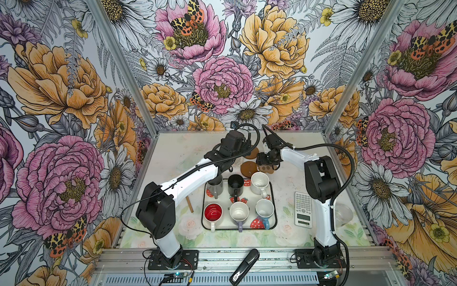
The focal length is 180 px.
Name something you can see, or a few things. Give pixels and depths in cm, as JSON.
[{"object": "white mug purple handle", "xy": [239, 211], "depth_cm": 87.8}, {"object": "red inside white mug", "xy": [213, 212], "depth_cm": 86.0}, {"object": "white mug blue handle", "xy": [264, 208], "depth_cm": 87.2}, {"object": "black mug", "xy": [235, 182], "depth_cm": 93.1}, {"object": "white calculator", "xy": [303, 213], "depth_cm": 87.3}, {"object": "black stapler", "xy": [254, 255], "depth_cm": 70.7}]
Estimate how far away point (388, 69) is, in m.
0.80
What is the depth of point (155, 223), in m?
0.46
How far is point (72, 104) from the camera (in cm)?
63.8
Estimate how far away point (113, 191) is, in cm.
85.1
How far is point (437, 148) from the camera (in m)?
0.60
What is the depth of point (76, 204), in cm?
65.1
